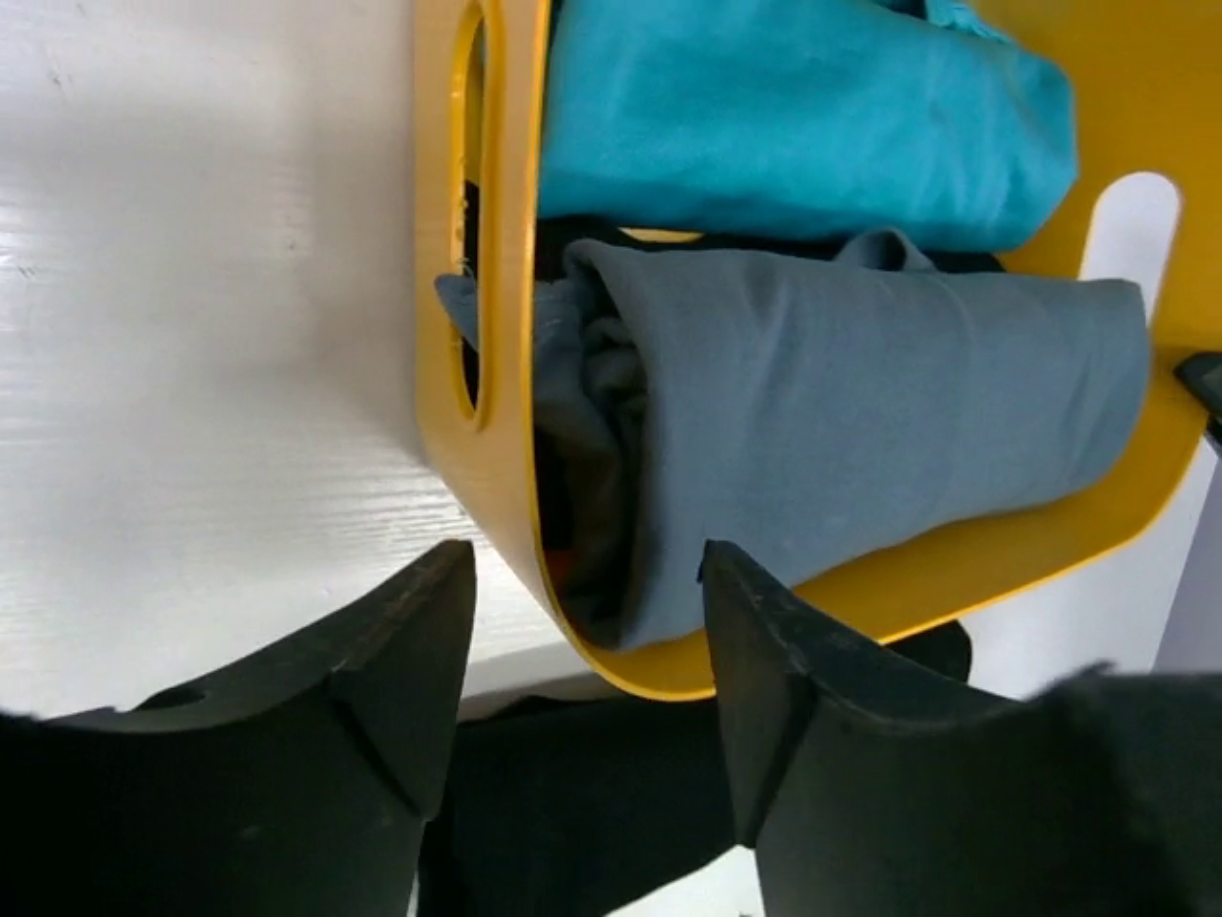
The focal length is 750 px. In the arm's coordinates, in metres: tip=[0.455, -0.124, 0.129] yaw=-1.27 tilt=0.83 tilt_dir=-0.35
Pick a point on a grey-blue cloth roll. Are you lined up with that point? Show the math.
Grey-blue cloth roll: at (795, 409)
Where the gripper would land, going straight down: (473, 484)
Offset right in the image ≈ 0.065 m
Offset up in the image ≈ 0.021 m
Image right, in the arm's axes = (cos(yaw), sin(yaw)) = (cos(-1.27), sin(-1.27)) = (0.296, -0.955)
Image up, in the arm's axes = (-sin(yaw), cos(yaw)) = (0.955, 0.296)
Move = offset right × image right + offset up × image up = 0.065 × (0.296, -0.955) + 0.021 × (0.955, 0.296) = (0.039, -0.056) m
New position = tip + move = (0.455, -0.124) + (0.039, -0.056) = (0.494, -0.180) m
Length of the move = √(0.039² + (-0.056)²) = 0.068 m
Lined up (within 0.02 m)? 0.068 ≥ 0.02, so no
